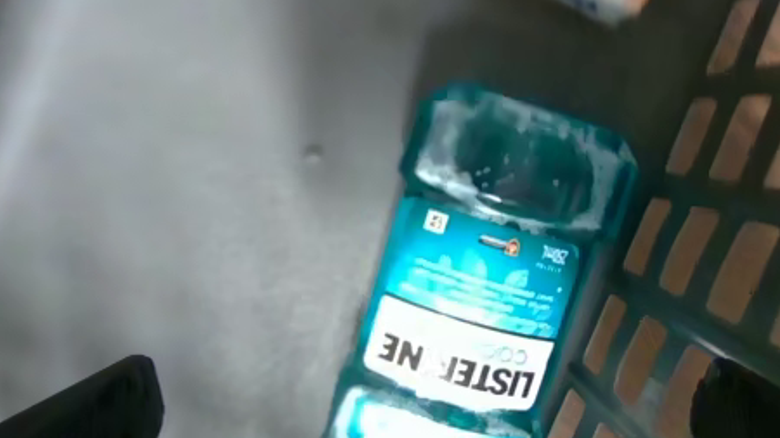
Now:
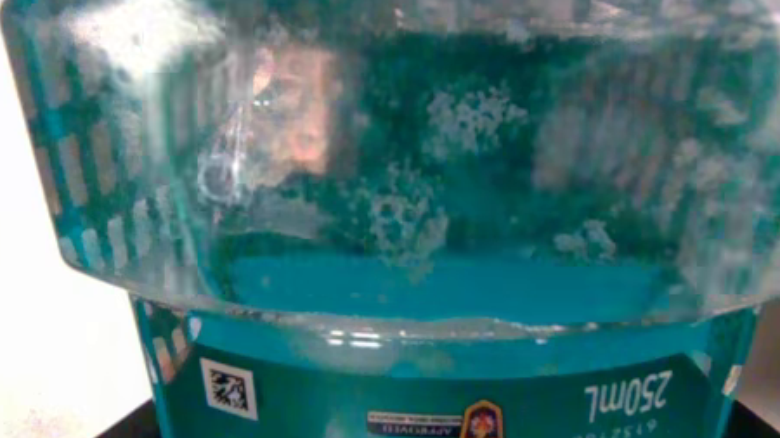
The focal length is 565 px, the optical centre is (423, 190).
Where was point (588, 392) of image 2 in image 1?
moved
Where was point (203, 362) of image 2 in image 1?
moved
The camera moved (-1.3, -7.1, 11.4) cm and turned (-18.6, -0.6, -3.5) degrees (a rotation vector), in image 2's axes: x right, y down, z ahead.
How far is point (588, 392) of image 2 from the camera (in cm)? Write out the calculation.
Same point in image 1: it moved, so can't triangulate
Estimated depth ≈ 5.5 cm
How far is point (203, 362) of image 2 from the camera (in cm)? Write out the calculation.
Same point in image 1: it moved, so can't triangulate
Estimated depth ≈ 5.8 cm
